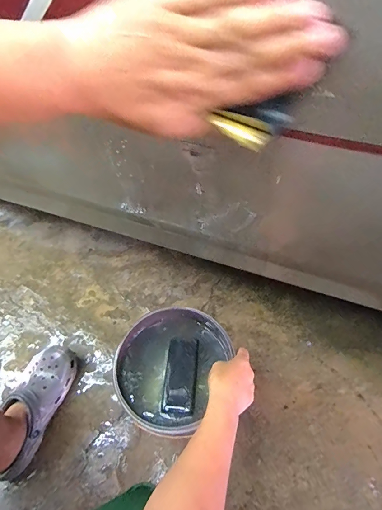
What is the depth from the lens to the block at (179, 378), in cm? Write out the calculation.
Edge pixels: (183, 339), (176, 419)
Physical span across the line of sight ≈ 15.4 cm
Span in pixels = √((183 - 176)² + (419 - 339)²) = 80 px
Focal length ≈ 340 px
Depth = focal length × physical span / span in pixels = 340 × 15.4 / 80 = 65.5 cm
